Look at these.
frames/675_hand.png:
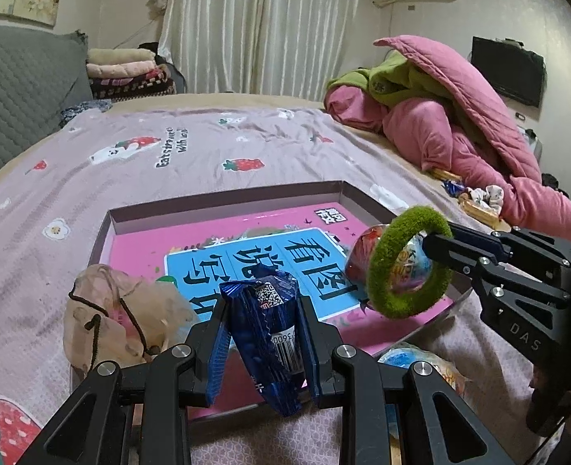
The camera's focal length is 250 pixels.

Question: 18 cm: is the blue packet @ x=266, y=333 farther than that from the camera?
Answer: No

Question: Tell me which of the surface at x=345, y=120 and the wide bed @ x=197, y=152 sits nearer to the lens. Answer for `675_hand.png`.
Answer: wide bed @ x=197, y=152

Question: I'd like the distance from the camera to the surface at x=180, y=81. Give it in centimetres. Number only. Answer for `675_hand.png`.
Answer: 195.2

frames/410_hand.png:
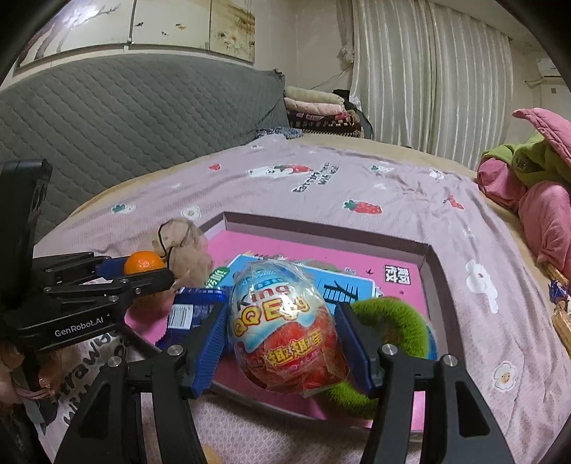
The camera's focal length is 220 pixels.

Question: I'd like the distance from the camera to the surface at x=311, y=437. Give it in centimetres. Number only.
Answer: 9.1

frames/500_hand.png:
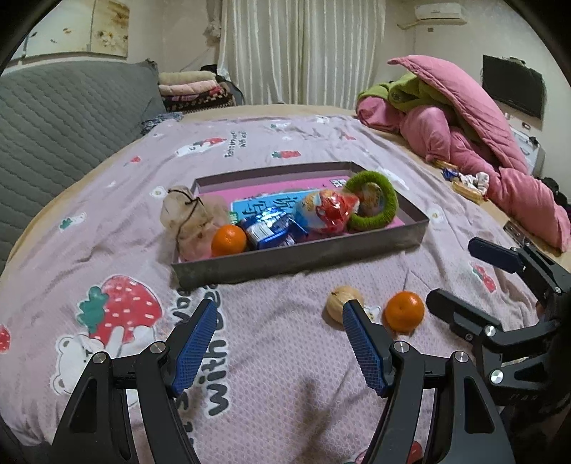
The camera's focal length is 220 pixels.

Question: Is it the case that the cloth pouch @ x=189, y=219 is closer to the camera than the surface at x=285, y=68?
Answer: Yes

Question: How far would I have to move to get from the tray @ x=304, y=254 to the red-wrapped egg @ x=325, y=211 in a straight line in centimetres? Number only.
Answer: 5.3

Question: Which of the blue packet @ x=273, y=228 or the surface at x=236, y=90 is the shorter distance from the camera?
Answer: blue packet @ x=273, y=228

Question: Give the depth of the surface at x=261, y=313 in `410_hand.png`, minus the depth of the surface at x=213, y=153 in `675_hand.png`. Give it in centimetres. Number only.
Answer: -36.5

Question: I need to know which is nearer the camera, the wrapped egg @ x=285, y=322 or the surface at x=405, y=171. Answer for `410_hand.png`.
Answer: wrapped egg @ x=285, y=322

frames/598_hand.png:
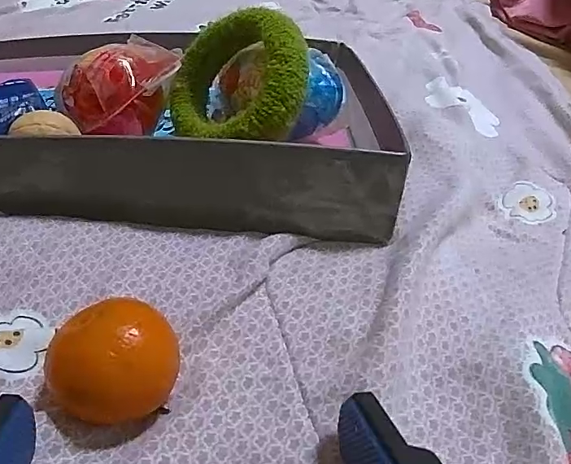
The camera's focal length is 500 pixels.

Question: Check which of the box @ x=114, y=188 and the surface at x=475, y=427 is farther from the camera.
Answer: box @ x=114, y=188

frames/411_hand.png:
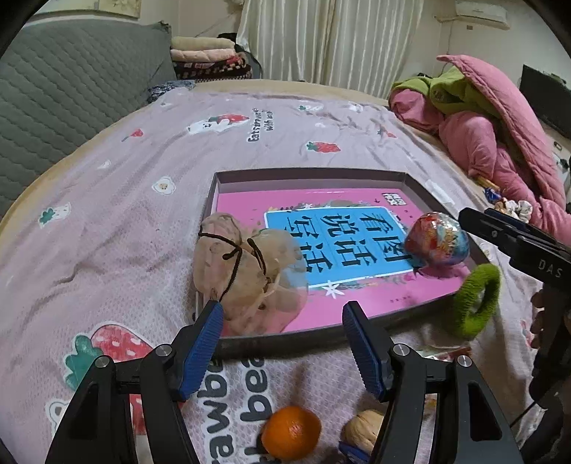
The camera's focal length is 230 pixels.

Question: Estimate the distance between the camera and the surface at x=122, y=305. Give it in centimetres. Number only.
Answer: 15.7

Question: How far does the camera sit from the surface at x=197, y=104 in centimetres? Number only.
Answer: 64.6

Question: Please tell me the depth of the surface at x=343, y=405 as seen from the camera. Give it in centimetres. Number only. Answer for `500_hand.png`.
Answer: 12.2

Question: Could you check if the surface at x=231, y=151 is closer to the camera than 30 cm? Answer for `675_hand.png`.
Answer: No

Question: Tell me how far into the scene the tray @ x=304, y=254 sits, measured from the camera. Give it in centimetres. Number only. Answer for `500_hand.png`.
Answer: 21.0

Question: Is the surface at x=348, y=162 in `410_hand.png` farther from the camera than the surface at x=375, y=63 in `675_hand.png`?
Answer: No

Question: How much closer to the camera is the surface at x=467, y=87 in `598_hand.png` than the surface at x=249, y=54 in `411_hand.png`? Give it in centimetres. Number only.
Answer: 144.0

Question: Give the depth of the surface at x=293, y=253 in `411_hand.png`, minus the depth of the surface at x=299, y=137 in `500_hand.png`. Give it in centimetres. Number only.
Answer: -46.4

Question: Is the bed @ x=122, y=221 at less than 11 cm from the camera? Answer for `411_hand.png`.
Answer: No

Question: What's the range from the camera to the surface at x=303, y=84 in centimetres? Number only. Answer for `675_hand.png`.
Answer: 253.1

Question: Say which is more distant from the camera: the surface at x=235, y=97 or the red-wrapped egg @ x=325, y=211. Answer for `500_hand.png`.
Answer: surface at x=235, y=97

